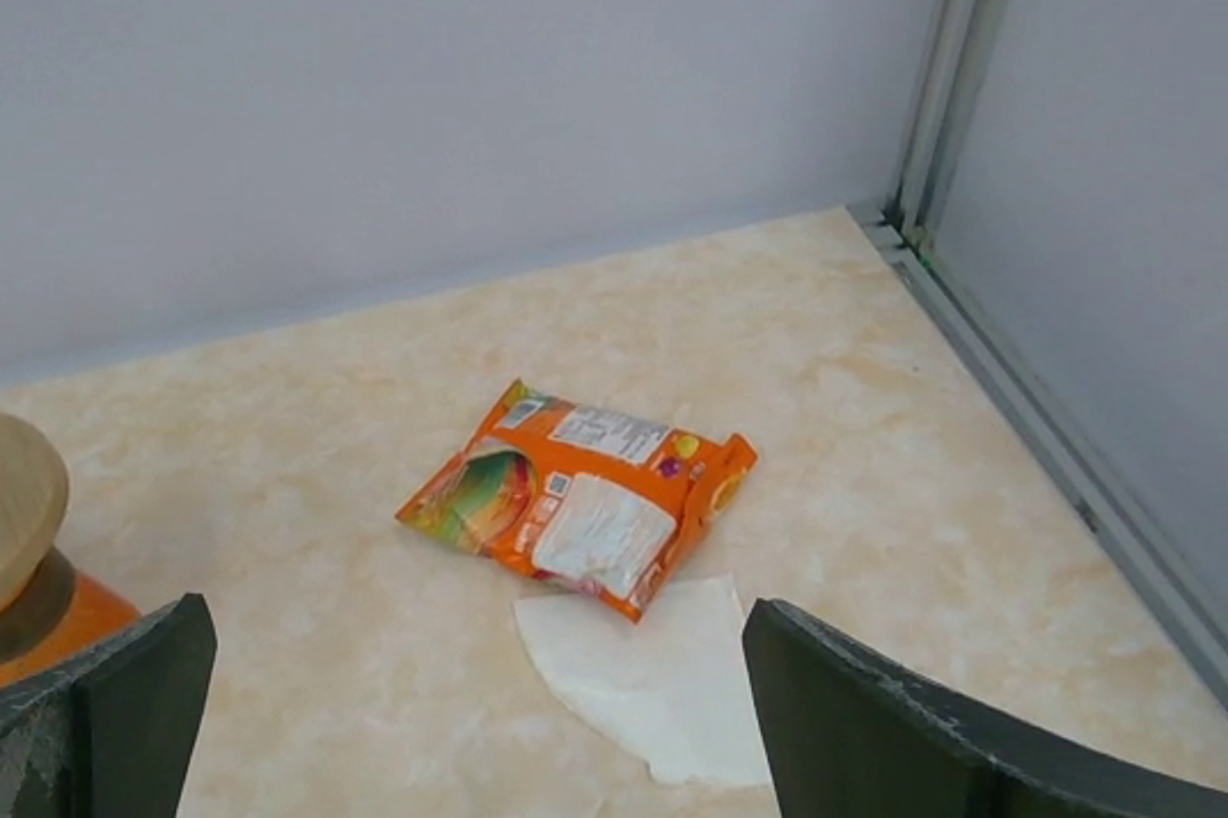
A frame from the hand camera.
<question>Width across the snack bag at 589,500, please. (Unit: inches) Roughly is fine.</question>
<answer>6 in</answer>
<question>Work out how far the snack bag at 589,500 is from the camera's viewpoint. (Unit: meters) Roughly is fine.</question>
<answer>0.48 m</answer>
